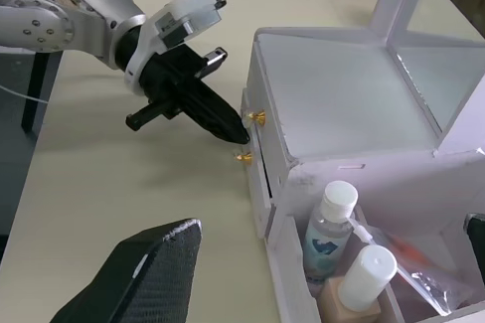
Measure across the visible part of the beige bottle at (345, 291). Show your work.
Physical span ~ 4.0 cm
Edges: (325, 282), (380, 308)
Span in the image = sqrt((380 - 325)**2 + (308 - 282)**2) = 61 px
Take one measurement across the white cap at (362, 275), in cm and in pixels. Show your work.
Physical span ~ 2.3 cm
Edges: (351, 266), (381, 290)
Span in the image = sqrt((381 - 351)**2 + (290 - 266)**2) = 38 px
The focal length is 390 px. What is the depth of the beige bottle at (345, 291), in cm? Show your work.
Distance = focal length * physical span / span in the image = 390 * 4.0 / 61 = 25.6 cm
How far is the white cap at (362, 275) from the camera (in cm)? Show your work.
Distance = focal length * physical span / span in the image = 390 * 2.3 / 38 = 23.6 cm
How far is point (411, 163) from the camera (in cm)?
28.6
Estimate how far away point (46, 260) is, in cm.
29.8
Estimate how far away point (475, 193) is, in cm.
34.0
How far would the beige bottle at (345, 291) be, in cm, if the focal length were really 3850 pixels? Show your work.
Distance = focal length * physical span / span in the image = 3850 * 4.0 / 61 = 252.5 cm
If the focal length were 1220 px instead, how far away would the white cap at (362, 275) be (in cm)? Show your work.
Distance = focal length * physical span / span in the image = 1220 * 2.3 / 38 = 73.8 cm
